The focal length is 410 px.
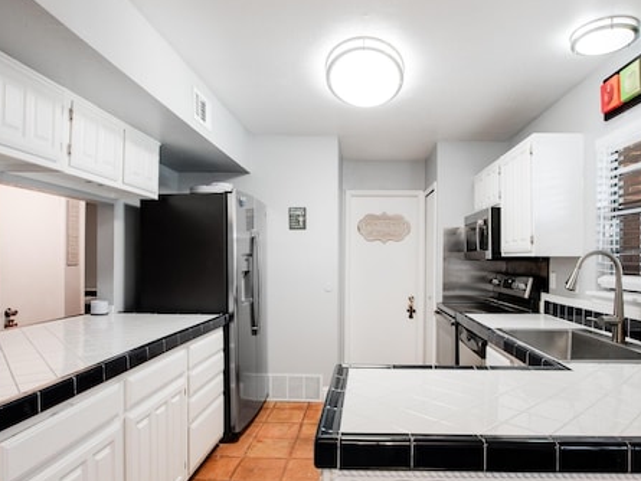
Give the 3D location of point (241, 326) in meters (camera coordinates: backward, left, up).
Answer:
(-3.06, 0.57, -0.64)

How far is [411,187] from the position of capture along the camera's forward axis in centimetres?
467

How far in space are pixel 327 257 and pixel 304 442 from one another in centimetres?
159

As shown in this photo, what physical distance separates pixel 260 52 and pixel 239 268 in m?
1.44

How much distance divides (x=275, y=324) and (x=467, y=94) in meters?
2.53

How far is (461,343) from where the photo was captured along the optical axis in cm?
293

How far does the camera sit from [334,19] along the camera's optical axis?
199cm

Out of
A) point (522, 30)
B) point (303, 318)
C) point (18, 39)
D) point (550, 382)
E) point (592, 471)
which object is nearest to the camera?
point (592, 471)

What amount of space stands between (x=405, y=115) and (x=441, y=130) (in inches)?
20.2

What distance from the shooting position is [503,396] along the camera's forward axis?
1077 millimetres

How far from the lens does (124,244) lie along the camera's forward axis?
3.04 meters

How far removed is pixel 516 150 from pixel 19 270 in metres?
3.33

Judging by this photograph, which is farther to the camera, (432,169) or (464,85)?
(432,169)

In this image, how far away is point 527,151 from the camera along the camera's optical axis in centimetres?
257

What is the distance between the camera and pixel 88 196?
2696mm

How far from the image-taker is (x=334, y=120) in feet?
11.2

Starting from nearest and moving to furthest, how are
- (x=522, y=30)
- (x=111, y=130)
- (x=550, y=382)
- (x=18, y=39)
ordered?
(x=550, y=382) < (x=18, y=39) < (x=522, y=30) < (x=111, y=130)

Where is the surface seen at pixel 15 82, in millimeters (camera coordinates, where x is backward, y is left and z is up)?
(-1743, 1194, 619)

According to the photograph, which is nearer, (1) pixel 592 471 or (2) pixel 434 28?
(1) pixel 592 471

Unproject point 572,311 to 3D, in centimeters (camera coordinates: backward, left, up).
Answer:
(-251, -166, -47)

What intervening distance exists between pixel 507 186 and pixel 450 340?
1.34m

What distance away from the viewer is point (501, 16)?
1896 mm

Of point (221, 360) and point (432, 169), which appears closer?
point (221, 360)
